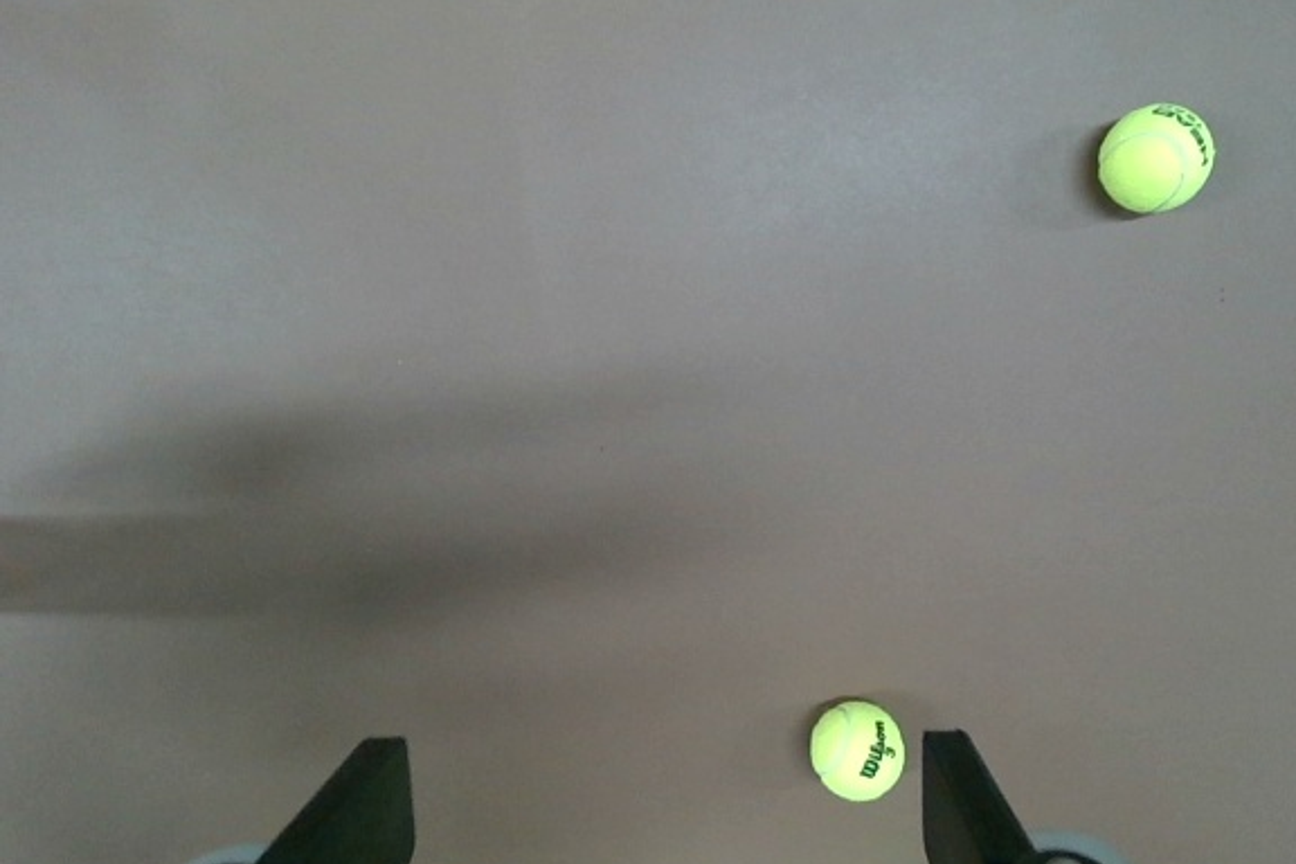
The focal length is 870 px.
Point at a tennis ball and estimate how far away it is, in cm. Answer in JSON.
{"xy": [1157, 154], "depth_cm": 53.2}
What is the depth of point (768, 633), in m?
0.656
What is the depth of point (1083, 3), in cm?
56.5
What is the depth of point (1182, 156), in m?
0.528
